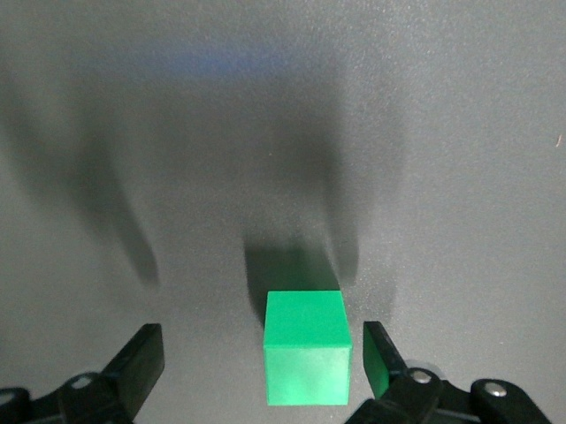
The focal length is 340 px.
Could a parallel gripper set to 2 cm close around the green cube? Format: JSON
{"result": false}
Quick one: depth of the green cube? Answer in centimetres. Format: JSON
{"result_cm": 13.4}
